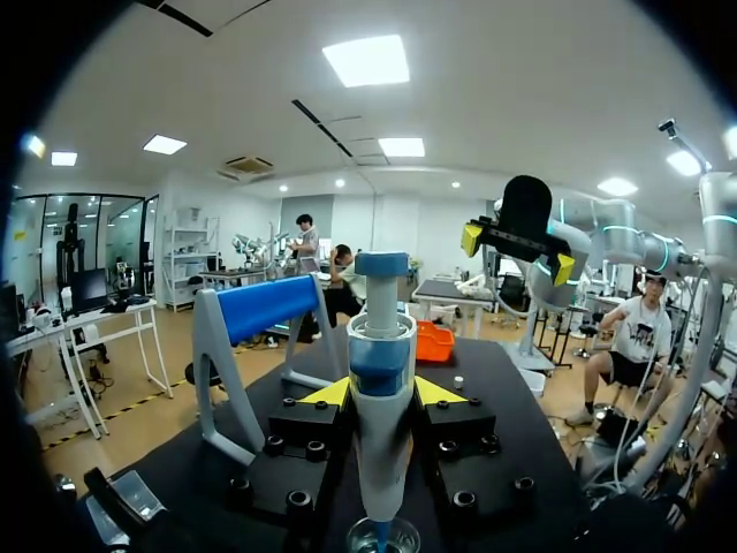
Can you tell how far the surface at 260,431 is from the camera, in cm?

26 centimeters

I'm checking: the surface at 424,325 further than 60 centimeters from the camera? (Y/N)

Y

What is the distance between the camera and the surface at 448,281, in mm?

3222 millimeters

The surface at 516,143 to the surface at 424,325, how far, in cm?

293 centimeters

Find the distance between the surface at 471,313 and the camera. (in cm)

428 centimeters

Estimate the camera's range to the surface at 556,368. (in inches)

86 inches

